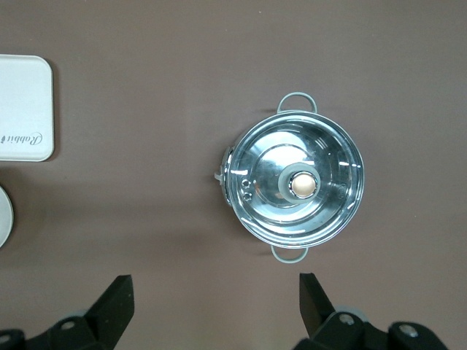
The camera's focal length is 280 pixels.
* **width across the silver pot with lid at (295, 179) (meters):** 0.244
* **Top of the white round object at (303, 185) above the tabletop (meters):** 0.183
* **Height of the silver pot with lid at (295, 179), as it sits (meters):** 0.181
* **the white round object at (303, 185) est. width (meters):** 0.038
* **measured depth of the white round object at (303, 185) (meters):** 0.439
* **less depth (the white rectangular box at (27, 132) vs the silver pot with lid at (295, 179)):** silver pot with lid
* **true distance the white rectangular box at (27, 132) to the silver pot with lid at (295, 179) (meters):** 0.568
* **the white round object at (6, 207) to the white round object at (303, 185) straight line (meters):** 0.616
